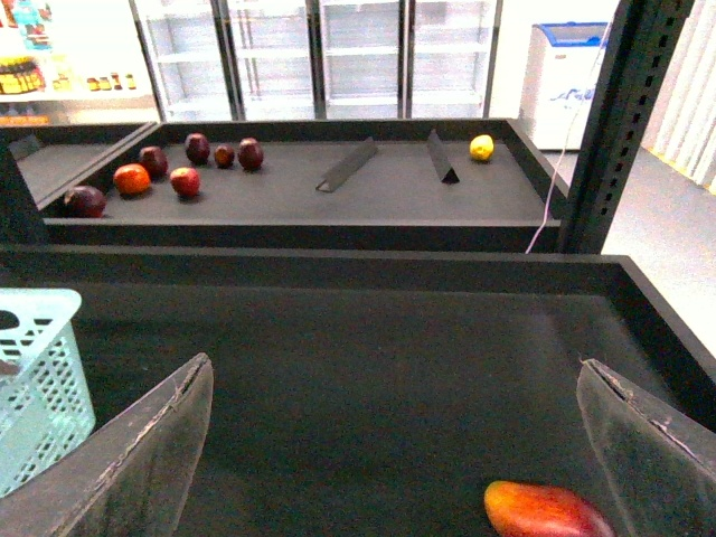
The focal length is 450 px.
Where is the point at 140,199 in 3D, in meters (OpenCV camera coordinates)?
(-0.582, -0.199, 1.186)

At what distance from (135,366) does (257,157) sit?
2.728 ft

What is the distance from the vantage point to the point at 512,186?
3.868ft

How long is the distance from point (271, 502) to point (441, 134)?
1323 millimetres

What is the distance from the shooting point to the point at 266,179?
4.220 feet

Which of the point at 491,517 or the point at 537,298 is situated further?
the point at 537,298

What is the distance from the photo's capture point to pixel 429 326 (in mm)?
721

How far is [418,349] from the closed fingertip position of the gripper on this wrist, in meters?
0.591

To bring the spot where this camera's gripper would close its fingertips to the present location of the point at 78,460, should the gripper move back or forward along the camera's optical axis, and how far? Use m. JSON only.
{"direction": "back", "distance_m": 0.031}

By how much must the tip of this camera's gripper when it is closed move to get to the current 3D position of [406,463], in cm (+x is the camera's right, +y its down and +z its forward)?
(4.9, 19.8, 41.6)

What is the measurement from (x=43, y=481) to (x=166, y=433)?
19 millimetres

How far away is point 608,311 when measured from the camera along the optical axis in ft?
2.412

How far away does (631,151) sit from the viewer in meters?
0.690

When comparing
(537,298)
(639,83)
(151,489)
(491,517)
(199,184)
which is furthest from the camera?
(199,184)

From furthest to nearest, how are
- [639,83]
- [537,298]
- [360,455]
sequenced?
[537,298] → [639,83] → [360,455]

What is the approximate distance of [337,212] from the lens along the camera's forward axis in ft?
3.548

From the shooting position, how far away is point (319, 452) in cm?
53.4

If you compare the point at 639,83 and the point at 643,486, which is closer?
the point at 643,486

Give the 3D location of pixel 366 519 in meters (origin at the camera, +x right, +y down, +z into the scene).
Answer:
(0.009, 0.257, 0.462)

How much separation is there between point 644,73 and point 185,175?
1020 millimetres

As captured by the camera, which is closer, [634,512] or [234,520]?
[634,512]

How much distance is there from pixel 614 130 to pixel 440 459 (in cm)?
55.6

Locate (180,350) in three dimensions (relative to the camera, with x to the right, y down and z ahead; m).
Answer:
(-0.276, 0.119, 0.690)

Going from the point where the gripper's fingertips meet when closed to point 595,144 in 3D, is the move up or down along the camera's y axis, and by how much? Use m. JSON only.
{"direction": "up", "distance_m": 0.234}

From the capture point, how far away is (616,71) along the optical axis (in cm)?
65.8

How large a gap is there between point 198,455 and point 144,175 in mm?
1296

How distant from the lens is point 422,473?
0.503m
